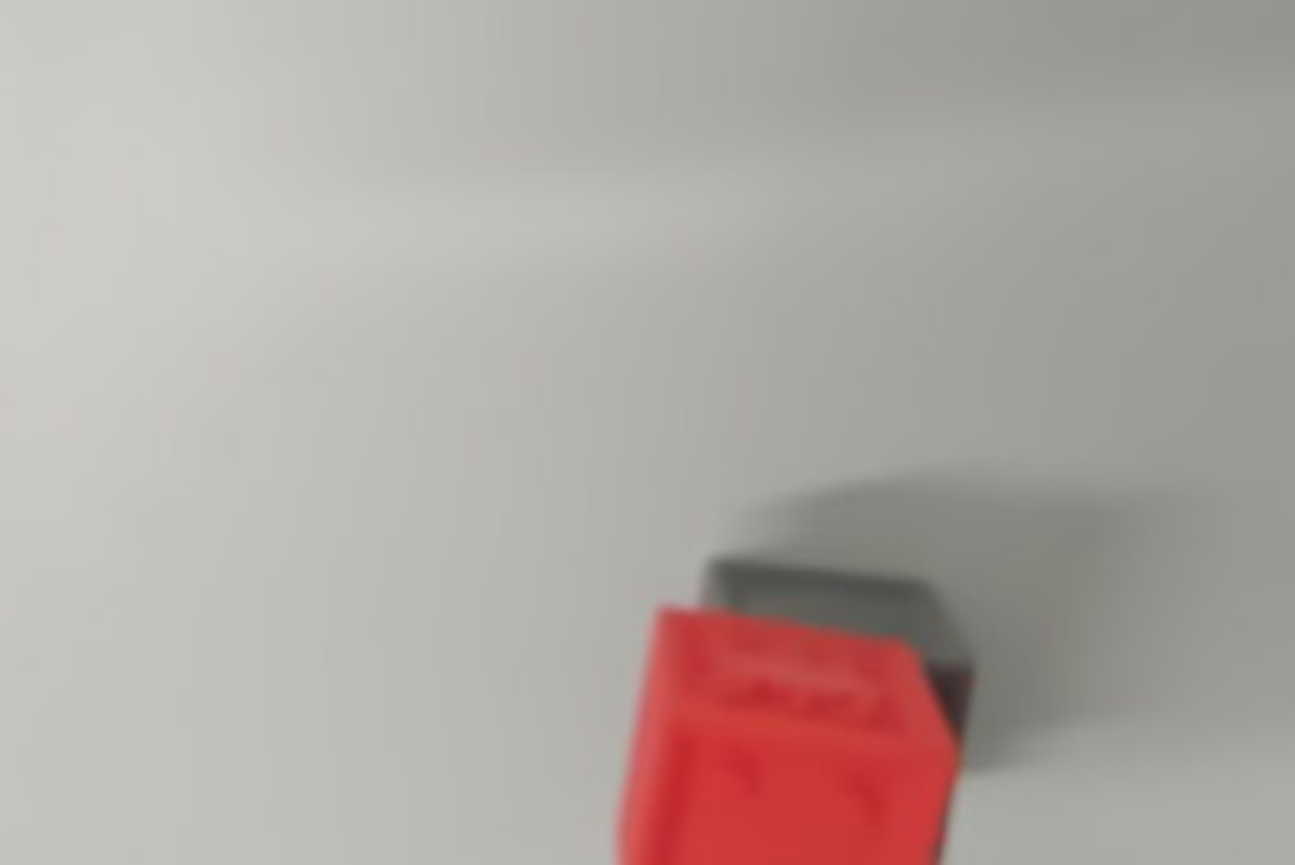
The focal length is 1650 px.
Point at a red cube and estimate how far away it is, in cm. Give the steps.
Position in the image: (797, 758)
Endpoints: (632, 780), (941, 834)
Size in pixels = √((941 - 632)² + (834 - 780)²) = 314 px
Physical size ≈ 5.7 cm
Depth = focal length · physical size / size in pixels = 1650 · 5.7 / 314 = 30.0 cm
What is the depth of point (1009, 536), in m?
0.396
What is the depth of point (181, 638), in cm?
39.9
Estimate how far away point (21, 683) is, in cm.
40.2
